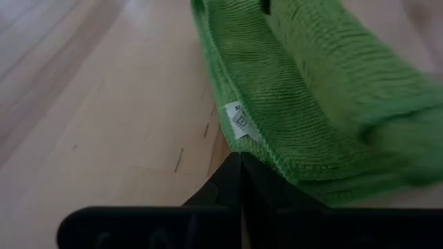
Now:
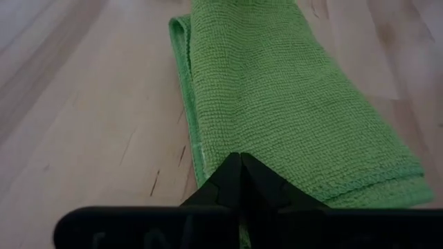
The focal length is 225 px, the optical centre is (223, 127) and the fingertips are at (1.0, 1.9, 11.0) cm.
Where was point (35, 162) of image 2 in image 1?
[63, 145]
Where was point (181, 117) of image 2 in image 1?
[205, 92]
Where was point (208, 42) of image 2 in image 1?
[229, 13]
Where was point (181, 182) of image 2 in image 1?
[206, 158]
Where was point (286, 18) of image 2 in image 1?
out of view
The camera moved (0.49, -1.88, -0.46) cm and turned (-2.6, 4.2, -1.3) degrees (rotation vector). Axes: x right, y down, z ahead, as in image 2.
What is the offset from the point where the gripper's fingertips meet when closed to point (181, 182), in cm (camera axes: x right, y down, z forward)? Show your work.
Match in image 1: (206, 158)
Lens distortion: small
With the camera's turn undone = (206, 158) rotated by (2.6, -4.2, 1.3) degrees = (189, 147)
Shift in y = 147 - 182 = -35 px
Pixels from centre = 147 - 127 = 20 px
Depth = (focal length * move down - pixels from centre * move ahead) / shift = (225 * (-1.88) - 20 * (-0.46)) / (-35) = (-423 - (-9.2)) / (-35) = -413.8 / (-35) = 11.8 cm
Right of the camera = (x - centre x) * depth / focal length = (181 - 223) * 11.8 / 225 = -2.2 cm
Down from the camera = (y - centre y) * depth / focal length = (182 - 127) * 11.8 / 225 = 2.9 cm
Offset = (right, down, depth) - fingertips = (-2.2, 2.9, 11.8) - (1.0, 1.9, 11.0) = (-3.2, 1.0, 0.8) cm
If I closed now, would that point be between the fingertips? maybe
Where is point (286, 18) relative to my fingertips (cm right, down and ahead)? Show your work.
Match in image 1: out of view, so can't triangulate
Estimated depth ~ 15.7 cm
Right of the camera = (x - centre x) * depth / focal length = (286 - 223) * 15.7 / 225 = 4.4 cm
Down from the camera = (y - centre y) * depth / focal length = (18 - 127) * 15.7 / 225 = -7.6 cm
Offset = (right, down, depth) - fingertips = (4.4, -7.6, 15.7) - (1.0, 1.9, 11.0) = (3.4, -9.5, 4.7) cm
If I closed now, would that point be between the fingertips? no
